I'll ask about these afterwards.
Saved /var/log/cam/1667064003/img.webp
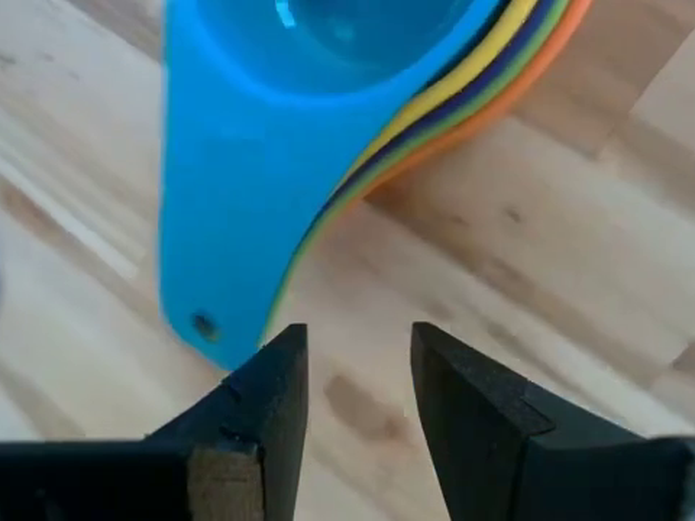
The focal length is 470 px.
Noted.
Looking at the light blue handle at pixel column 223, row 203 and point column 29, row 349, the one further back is point column 29, row 349.
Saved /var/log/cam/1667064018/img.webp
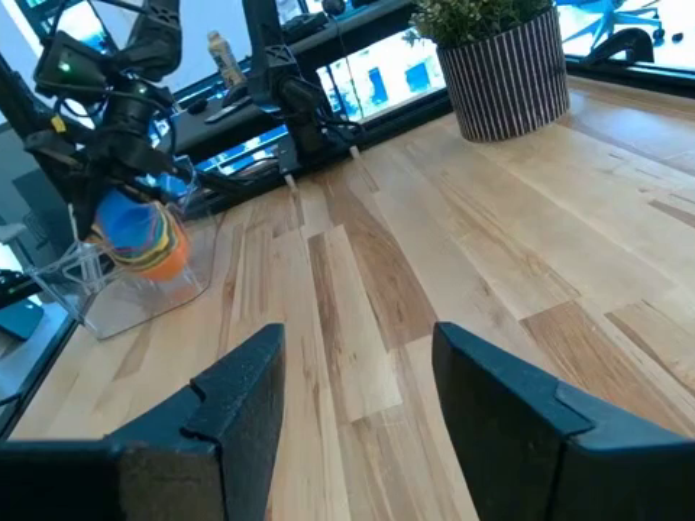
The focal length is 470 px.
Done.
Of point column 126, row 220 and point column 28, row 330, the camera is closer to point column 126, row 220.
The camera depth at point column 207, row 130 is 1.087 m.
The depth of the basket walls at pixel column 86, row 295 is 0.497 m.
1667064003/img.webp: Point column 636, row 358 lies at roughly 0.136 m from the camera.
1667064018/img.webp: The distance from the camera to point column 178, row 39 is 0.560 m.
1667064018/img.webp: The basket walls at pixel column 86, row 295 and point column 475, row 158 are 0.464 m apart.
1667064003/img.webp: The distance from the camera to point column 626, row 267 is 0.132 m.
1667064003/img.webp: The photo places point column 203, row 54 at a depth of 0.082 m.
